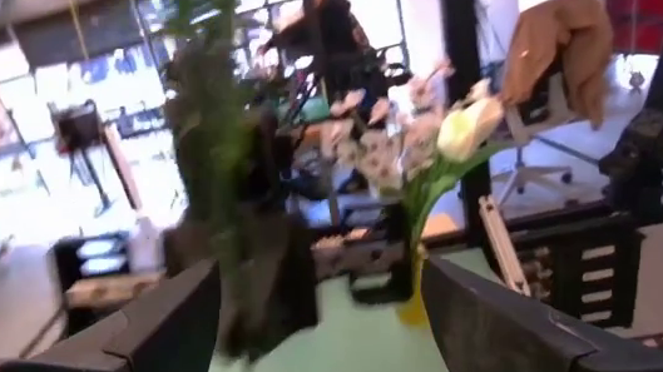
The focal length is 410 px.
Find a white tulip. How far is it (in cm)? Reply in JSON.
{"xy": [470, 123], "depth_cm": 33.5}
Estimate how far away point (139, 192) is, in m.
3.96
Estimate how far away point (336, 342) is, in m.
0.56
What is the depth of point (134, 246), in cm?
20.3
